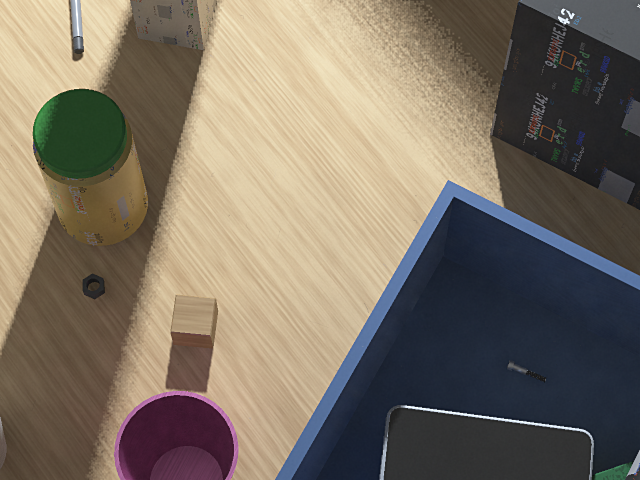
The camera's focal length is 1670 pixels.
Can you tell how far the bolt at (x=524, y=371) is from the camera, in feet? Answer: Approx. 4.1ft.
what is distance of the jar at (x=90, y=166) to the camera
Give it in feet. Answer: Approx. 3.8ft.
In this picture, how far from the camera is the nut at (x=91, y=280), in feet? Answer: Approx. 4.2ft.
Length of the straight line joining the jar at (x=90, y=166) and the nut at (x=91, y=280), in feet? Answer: Approx. 0.5ft.
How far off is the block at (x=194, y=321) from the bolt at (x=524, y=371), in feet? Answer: Approx. 0.8ft.
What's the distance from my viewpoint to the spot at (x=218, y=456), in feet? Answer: Approx. 4.0ft.
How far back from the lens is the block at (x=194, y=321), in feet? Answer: Approx. 4.1ft.
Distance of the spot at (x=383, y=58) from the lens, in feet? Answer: Approx. 4.5ft.
